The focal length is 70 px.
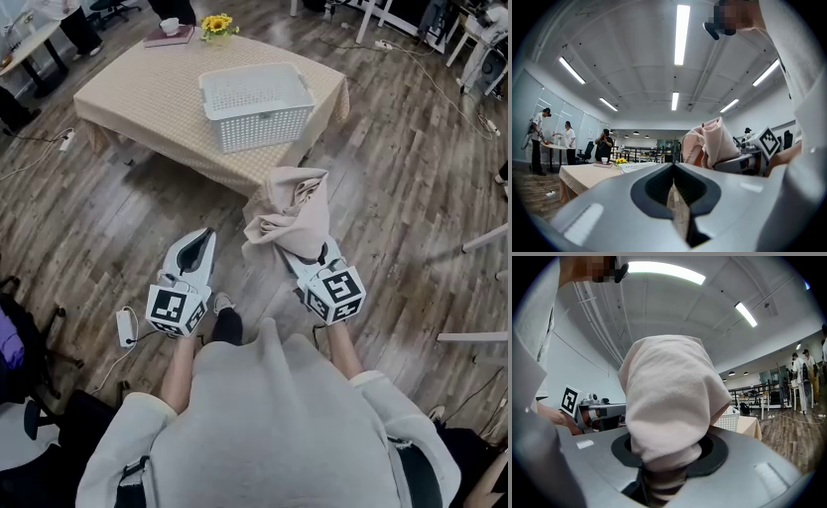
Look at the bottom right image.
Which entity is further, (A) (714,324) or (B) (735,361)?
(B) (735,361)

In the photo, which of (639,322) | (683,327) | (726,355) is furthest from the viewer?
(726,355)

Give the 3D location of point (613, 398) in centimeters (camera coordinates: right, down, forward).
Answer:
(-228.3, 65.8, 254.7)

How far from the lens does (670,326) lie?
2.49 m

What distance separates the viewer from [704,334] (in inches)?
114.95

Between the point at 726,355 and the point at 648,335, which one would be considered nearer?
the point at 648,335

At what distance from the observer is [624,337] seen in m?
2.55

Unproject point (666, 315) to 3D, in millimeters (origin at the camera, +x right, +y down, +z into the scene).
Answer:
(-93, -2302, 1990)

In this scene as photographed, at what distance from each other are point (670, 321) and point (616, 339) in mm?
2299

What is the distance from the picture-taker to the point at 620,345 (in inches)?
110.96

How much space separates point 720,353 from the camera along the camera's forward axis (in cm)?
370.4

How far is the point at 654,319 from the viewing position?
213.5cm

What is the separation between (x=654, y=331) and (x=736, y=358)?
4.03 m

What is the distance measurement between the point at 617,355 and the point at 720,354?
5206 millimetres

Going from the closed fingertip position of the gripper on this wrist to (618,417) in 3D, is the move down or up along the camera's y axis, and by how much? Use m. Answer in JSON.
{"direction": "down", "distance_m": 0.051}

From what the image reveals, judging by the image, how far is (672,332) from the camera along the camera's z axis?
9.263ft

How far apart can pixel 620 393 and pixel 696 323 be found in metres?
4.57

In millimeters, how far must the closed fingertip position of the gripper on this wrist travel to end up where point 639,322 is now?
3184

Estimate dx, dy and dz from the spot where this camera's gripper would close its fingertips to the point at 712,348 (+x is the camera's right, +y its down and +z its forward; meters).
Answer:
(2.626, -2.148, 3.864)

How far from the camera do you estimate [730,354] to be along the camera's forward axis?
3145 millimetres

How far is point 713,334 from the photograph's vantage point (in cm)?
286.0

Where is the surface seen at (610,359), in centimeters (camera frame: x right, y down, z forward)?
(-251.0, -96.0, 257.6)

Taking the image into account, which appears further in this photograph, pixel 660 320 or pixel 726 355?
pixel 726 355

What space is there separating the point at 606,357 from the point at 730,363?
5.75 meters

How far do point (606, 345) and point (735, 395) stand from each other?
18.572ft

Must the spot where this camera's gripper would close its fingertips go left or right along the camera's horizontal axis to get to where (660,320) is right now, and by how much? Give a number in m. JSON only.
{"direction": "left", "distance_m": 0.304}

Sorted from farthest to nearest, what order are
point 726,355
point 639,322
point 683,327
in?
point 726,355 > point 683,327 > point 639,322
